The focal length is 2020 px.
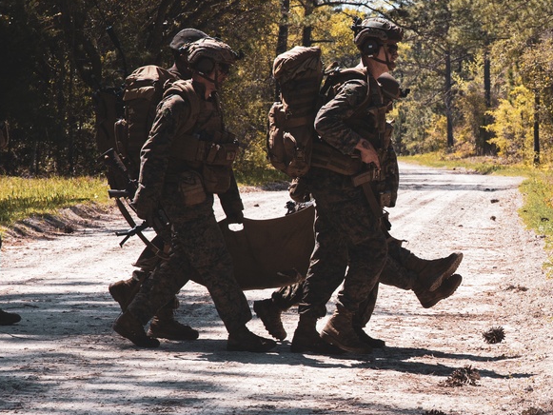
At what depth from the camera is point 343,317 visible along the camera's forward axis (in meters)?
14.0

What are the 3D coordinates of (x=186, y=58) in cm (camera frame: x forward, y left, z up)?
(1389, 62, 103)

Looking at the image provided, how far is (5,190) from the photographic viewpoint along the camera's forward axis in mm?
42710

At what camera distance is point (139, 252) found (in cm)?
2580

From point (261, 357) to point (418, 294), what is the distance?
1729mm

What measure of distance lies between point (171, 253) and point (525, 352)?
2577mm

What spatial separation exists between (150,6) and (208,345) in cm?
4240

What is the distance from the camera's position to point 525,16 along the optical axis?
66.6m

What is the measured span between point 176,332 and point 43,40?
3221 centimetres

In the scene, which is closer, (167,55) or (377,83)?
(377,83)

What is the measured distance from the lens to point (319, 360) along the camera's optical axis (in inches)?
543

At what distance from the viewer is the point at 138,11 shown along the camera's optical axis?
2223 inches

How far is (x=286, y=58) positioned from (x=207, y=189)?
41.5 inches

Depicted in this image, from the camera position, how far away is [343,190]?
45.6 feet

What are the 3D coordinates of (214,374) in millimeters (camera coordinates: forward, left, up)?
(12519, 384, -1037)

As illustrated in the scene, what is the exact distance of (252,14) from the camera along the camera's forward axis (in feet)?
209

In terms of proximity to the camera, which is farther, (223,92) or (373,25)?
(223,92)

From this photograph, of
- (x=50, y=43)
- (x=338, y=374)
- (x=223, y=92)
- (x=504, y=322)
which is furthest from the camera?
(x=223, y=92)

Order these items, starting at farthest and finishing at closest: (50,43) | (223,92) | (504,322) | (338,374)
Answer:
1. (223,92)
2. (50,43)
3. (504,322)
4. (338,374)

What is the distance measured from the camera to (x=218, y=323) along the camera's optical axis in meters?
16.9

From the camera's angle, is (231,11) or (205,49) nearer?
(205,49)

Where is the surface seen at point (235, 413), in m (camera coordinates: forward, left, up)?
(10.45, 0.21, -1.07)

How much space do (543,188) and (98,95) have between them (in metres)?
30.7
